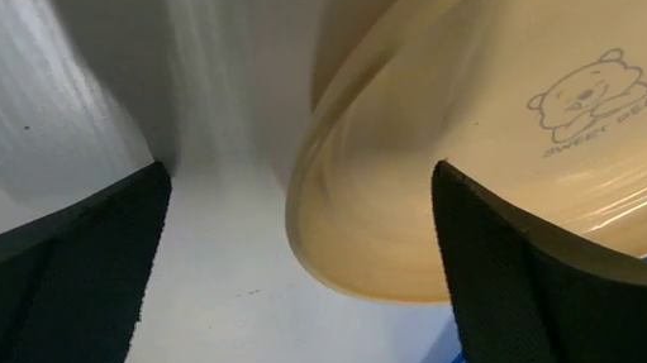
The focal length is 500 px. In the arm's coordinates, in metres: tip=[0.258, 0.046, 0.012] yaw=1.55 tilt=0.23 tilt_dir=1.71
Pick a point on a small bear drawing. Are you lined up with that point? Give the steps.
Small bear drawing: pixel (604, 86)
Spot straight below the gripper: (296, 166)
Error right in the picture ≈ 0.097 m
Error up in the picture ≈ 0.015 m
Picture right, in the arm's axes = (cos(yaw), sin(yaw)) = (cos(1.55), sin(1.55)) = (0.021, 1.000)
Picture up, in the arm's axes = (-sin(yaw), cos(yaw)) = (-1.000, 0.021)
Move = error right × picture right + error up × picture up = 0.097 × (0.021, 1.000) + 0.015 × (-1.000, 0.021) = (-0.013, 0.097) m
Goal = tip + move = (0.258, 0.046) + (-0.013, 0.097) = (0.245, 0.143) m
Distance to move = √((-0.013)² + 0.097²) = 0.098 m
Lined up (within 0.02 m)? 0.098 ≥ 0.02, so no
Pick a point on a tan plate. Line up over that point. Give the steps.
Tan plate: pixel (548, 62)
Spot straight below the gripper: (296, 166)
Error right in the picture ≈ 0.072 m
Error up in the picture ≈ 0.030 m
Picture right, in the arm's axes = (cos(yaw), sin(yaw)) = (cos(1.55), sin(1.55)) = (0.021, 1.000)
Picture up, in the arm's axes = (-sin(yaw), cos(yaw)) = (-1.000, 0.021)
Move = error right × picture right + error up × picture up = 0.072 × (0.021, 1.000) + 0.030 × (-1.000, 0.021) = (-0.028, 0.073) m
Goal = tip + move = (0.258, 0.046) + (-0.028, 0.073) = (0.230, 0.119) m
Distance to move = √((-0.028)² + 0.073²) = 0.078 m
Already lined up (within 0.02 m)? 0.078 ≥ 0.02, so no
